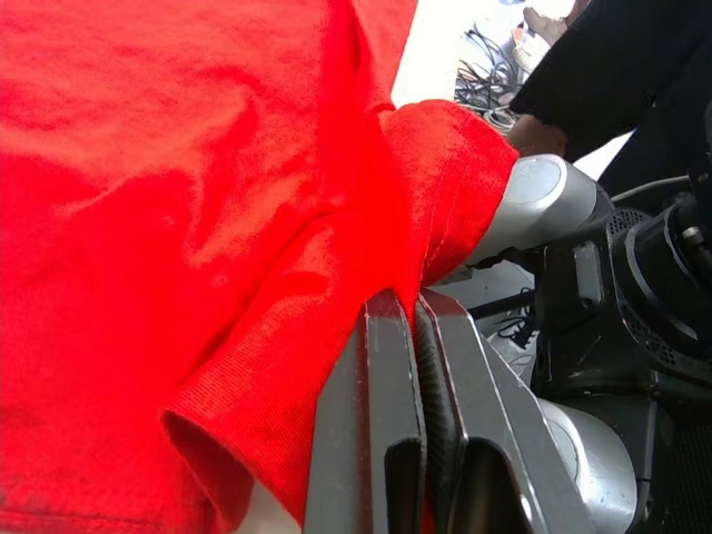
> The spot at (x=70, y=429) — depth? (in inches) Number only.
3.9
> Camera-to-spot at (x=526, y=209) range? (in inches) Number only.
13.4
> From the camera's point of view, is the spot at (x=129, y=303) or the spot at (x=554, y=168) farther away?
spot at (x=554, y=168)
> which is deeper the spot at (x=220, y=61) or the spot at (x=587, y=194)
spot at (x=587, y=194)
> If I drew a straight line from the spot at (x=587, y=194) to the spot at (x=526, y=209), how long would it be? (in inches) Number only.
2.1
